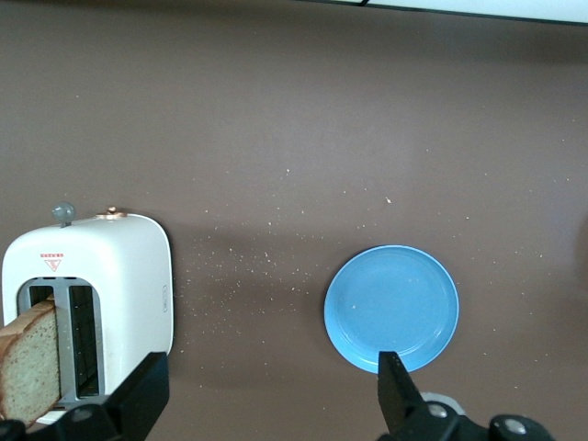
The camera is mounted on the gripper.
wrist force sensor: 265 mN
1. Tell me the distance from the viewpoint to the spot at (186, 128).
20.1 in
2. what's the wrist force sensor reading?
The wrist force sensor reads 265 mN.
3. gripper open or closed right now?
open
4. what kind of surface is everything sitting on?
plain grey-brown surface with crumbs
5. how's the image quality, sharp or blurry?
mostly sharp, slightly dim
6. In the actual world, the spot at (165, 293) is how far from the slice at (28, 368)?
7.1 in
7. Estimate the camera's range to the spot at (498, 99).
20.1 in
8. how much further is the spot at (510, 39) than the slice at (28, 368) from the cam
6.4 in
